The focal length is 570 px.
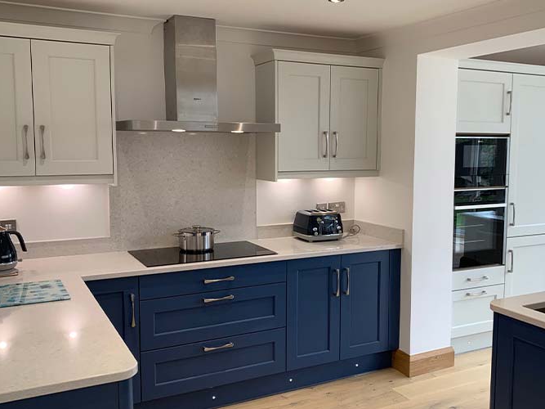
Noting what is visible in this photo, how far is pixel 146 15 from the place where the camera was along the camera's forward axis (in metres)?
3.50

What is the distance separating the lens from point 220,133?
3.87 metres

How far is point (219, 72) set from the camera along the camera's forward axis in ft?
12.6

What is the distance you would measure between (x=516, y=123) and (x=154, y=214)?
2675 millimetres

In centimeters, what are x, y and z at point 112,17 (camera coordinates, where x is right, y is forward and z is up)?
(-95, 349, 112)

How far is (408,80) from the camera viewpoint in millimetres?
3762

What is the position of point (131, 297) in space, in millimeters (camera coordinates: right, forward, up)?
(-750, 3117, -496)

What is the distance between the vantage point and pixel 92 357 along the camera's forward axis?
1.88m

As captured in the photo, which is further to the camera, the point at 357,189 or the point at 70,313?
the point at 357,189

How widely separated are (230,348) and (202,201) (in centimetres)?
101

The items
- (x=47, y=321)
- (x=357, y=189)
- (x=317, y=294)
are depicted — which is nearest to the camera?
(x=47, y=321)

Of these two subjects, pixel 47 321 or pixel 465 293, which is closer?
pixel 47 321

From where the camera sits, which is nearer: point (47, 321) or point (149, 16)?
point (47, 321)

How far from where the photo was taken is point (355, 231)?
4.26 metres

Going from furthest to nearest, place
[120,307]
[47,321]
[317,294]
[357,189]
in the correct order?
[357,189] > [317,294] > [120,307] > [47,321]

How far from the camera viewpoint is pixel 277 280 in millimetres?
3507

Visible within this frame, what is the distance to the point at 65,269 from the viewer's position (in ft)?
10.4

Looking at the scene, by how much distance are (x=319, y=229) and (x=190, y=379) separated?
1.29 m

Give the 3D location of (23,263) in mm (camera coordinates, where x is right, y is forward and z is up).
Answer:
(-1406, 3332, -335)

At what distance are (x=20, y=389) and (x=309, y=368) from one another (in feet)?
7.71

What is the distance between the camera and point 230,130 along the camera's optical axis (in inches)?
137

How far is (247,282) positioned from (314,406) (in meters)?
0.86

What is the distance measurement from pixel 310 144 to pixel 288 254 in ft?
2.64
